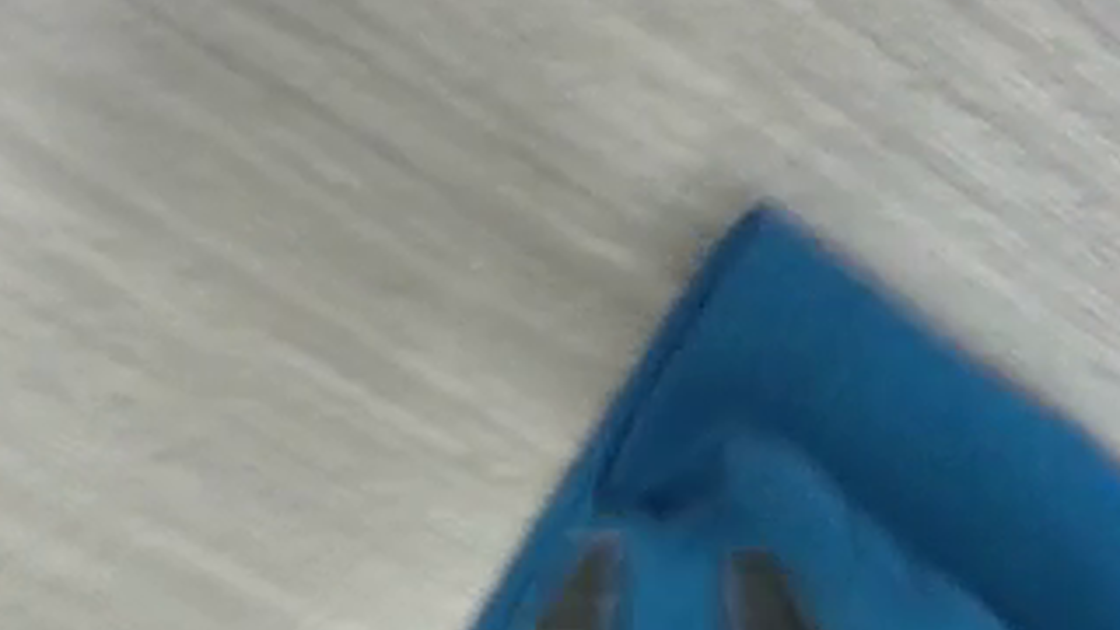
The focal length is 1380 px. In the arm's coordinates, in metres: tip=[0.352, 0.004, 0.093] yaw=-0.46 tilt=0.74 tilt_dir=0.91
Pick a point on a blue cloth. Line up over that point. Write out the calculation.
Blue cloth: at (988, 565)
Going straight down, the gripper lands at: (595, 454)
Gap right in the image: about 0.069 m
Gap up in the image: about -0.023 m
Image right, in the arm's axes = (cos(yaw), sin(yaw)) = (cos(-0.46), sin(-0.46)) = (0.896, -0.444)
Image up, in the arm's axes = (-sin(yaw), cos(yaw)) = (0.444, 0.896)
Move = gap right * image right + gap up * image up = 0.069 * (0.896, -0.444) + (-0.023) * (0.444, 0.896) = (0.052, -0.051) m
Target = tip + move = (0.352, 0.004) + (0.052, -0.051) = (0.404, -0.047) m
Distance to move = sqrt(0.052^2 + (-0.051)^2) = 0.073 m
Lined up before moving (within 0.02 m)? 0.073 >= 0.02, so no
